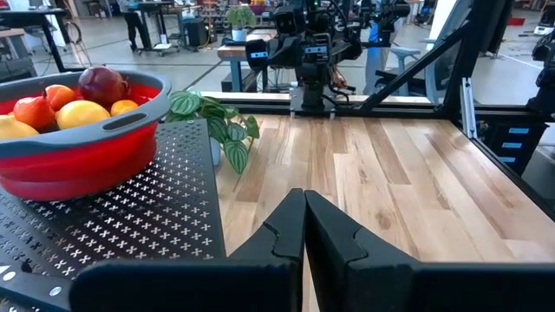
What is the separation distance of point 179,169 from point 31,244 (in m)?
0.131

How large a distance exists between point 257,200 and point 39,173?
292 mm

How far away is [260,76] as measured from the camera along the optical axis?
2711 millimetres

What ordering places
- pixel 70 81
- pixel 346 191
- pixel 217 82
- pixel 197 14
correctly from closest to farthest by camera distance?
pixel 70 81
pixel 346 191
pixel 217 82
pixel 197 14

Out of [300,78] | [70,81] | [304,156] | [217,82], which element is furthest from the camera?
[217,82]

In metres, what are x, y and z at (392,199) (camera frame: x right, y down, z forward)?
(0.183, 0.067, 0.455)

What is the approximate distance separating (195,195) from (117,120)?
0.090 m

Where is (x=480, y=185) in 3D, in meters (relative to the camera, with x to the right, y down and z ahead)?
(0.349, 0.048, 0.482)

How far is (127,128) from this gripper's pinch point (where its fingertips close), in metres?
0.166

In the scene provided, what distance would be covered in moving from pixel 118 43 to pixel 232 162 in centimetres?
631.5

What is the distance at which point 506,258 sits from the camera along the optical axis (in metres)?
0.352

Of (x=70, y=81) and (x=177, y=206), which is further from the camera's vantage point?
(x=70, y=81)

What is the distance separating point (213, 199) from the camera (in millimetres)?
253

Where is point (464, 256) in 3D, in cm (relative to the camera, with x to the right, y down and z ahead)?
(23.7, 12.7, 35.7)

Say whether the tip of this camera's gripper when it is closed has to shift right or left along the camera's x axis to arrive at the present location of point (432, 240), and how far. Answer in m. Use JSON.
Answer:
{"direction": "right", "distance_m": 0.198}

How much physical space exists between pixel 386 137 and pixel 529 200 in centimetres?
27.5

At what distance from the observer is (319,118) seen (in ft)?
2.425

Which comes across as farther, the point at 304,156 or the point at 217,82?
the point at 217,82

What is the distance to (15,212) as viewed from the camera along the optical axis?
24.4 centimetres

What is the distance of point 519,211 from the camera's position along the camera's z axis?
1.393ft

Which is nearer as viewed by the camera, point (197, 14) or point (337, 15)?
point (337, 15)

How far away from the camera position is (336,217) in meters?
0.080

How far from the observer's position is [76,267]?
0.642ft

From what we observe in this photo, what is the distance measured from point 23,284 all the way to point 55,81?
25.6 cm

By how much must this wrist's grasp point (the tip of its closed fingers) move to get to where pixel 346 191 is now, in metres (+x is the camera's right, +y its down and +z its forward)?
(0.103, 0.038, 0.366)

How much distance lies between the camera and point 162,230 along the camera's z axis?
0.223 meters

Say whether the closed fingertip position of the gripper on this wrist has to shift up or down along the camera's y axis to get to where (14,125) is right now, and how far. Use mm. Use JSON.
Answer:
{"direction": "up", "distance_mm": 47}
